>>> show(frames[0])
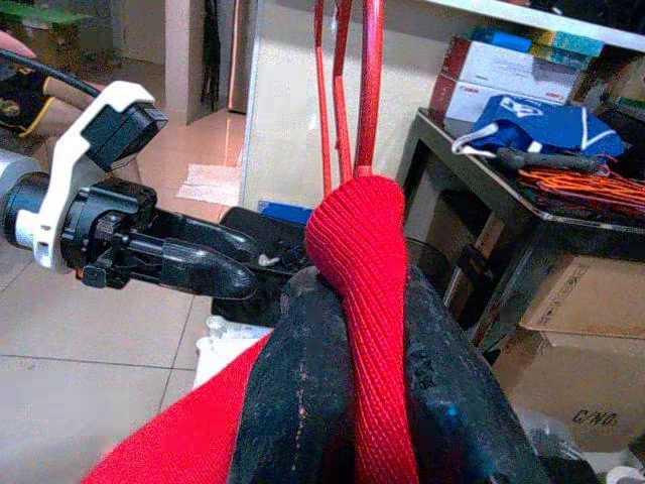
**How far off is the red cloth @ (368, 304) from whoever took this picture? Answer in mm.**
66 mm

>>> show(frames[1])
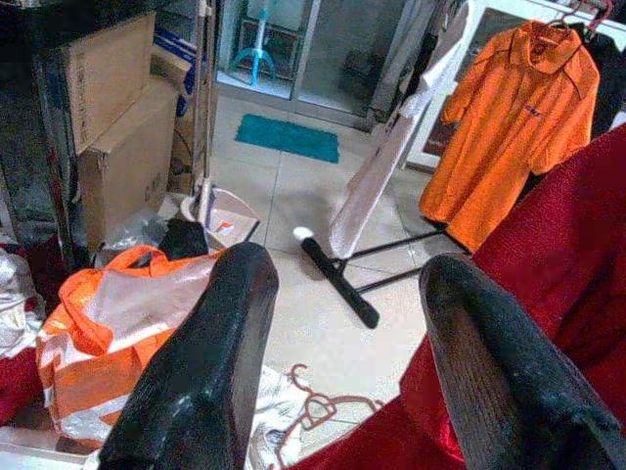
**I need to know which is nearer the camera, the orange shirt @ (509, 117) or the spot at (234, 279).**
The spot at (234, 279)

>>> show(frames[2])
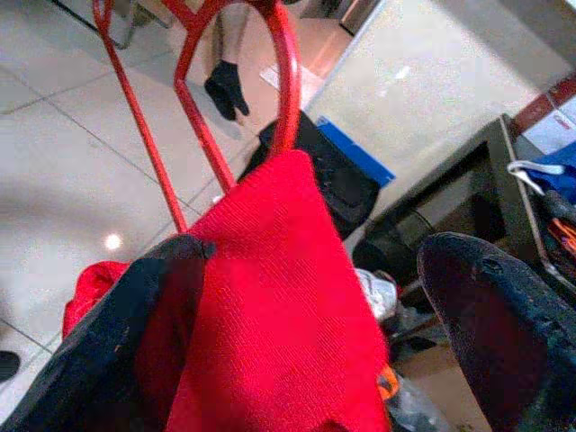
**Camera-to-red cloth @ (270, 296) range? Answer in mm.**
103 mm

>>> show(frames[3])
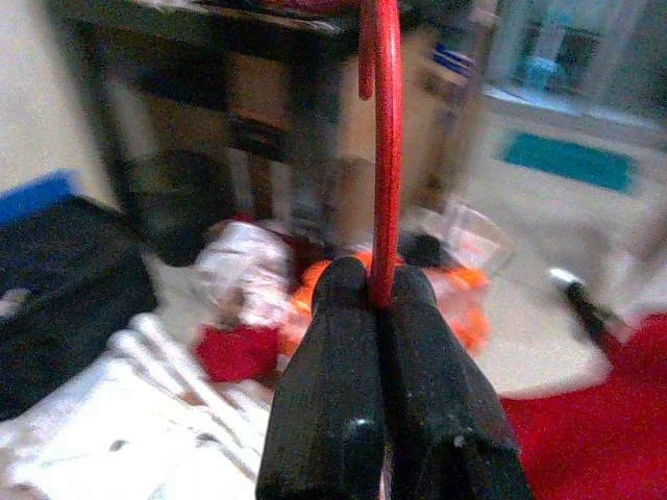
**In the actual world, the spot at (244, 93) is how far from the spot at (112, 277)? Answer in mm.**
474 mm

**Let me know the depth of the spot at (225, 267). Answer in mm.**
975 mm

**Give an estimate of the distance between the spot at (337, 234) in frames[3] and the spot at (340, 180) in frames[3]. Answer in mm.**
119 mm

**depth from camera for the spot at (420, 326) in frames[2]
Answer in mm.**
885 mm

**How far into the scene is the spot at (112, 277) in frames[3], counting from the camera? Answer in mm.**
877 mm

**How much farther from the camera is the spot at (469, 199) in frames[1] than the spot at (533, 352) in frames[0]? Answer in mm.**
452 mm

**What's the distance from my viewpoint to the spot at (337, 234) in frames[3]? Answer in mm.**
933 mm

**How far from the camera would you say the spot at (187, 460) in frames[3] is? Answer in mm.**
770 mm

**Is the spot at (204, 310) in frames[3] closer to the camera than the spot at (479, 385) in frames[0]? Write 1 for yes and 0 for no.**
0

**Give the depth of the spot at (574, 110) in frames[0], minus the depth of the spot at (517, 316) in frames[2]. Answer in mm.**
907 mm

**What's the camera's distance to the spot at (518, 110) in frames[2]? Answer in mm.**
1136 mm

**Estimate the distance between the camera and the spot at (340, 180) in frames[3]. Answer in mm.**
930 mm

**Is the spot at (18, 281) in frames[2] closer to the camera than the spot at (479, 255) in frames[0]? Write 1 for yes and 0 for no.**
1

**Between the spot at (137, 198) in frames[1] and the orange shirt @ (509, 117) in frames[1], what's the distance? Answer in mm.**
1084 mm

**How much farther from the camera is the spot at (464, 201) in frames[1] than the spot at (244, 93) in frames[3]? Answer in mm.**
495 mm

